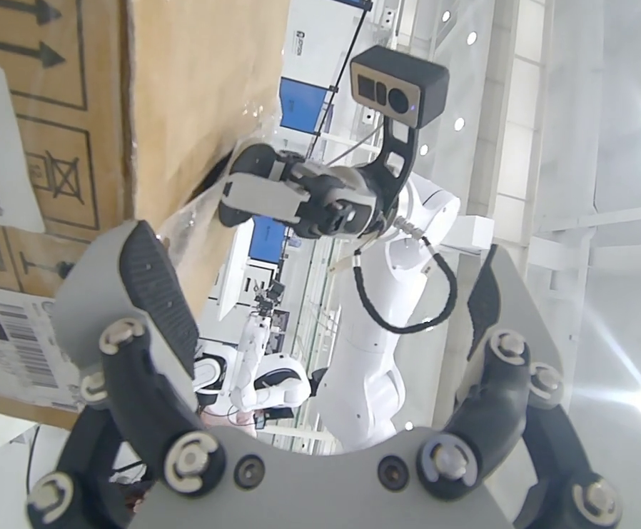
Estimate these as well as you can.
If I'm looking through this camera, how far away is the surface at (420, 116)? It's about 21.8cm away.
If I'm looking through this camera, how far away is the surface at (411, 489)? It's about 6.5cm away.
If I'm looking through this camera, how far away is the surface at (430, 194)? It's about 35.2cm away.
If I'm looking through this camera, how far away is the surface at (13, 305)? It's about 12.8cm away.
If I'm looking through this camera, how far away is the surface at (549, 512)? It's about 6.7cm away.
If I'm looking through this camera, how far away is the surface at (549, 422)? It's about 7.7cm away.
